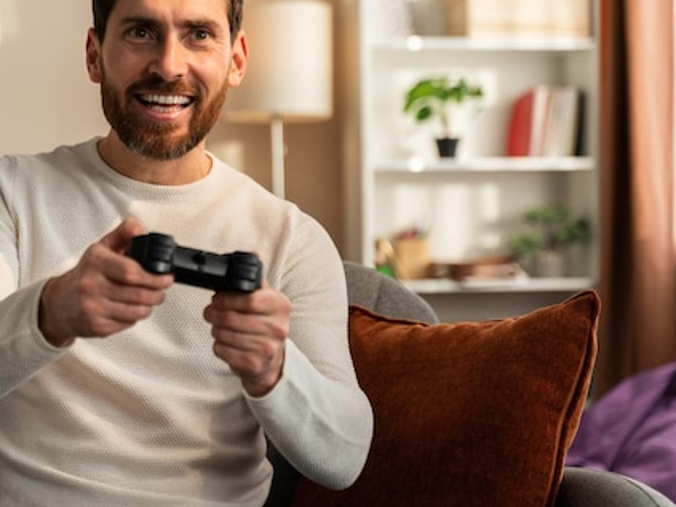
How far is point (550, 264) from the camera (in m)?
4.36
